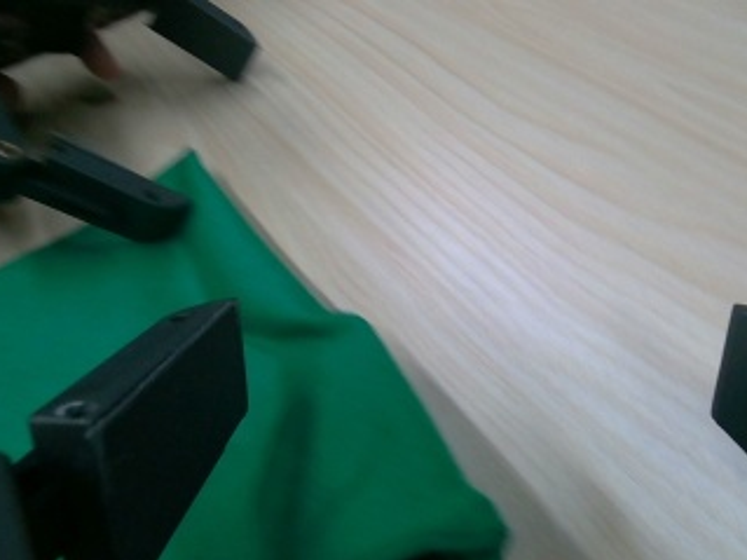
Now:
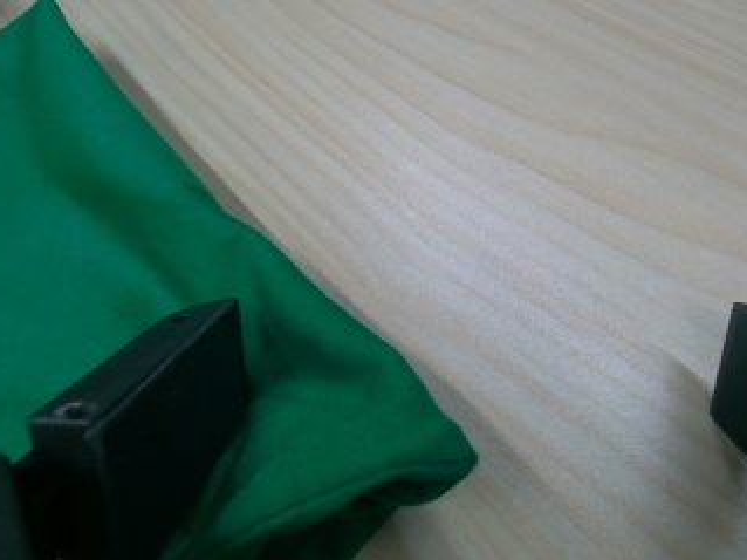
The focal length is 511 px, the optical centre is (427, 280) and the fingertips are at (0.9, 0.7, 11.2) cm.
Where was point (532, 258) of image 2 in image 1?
[641, 325]
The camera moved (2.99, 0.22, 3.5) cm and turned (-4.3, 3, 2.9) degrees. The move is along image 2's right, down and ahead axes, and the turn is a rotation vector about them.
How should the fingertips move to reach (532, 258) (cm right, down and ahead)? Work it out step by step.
Same point in image 1: (641, 325)
Lens distortion: small
Corrected for the turn = (641, 325) rotated by (4.3, -3, -2.9) degrees = (611, 276)
Shift in x = 611 − 532 = 79 px
Pixels from centre = 611 − 427 = 184 px
Depth = (focal length × move right − pixels from centre × move ahead) / shift = (511 × 2.99 − 184 × 3.5) / 79 = (1527.89 − 644) / 79 = 883.89 / 79 = 11.2 cm
Right of the camera = (x − centre x) × depth / focal length = (532 − 427) × 11.2 / 511 = 2.3 cm
Down from the camera = (y − centre y) × depth / focal length = (258 − 280) × 11.2 / 511 = -0.5 cm
Offset = (right, down, depth) − fingertips = (2.3, -0.5, 11.2) − (0.9, 0.7, 11.2) = (1.4, -1.2, 0.0) cm
If I closed now, would that point be between the fingertips? maybe
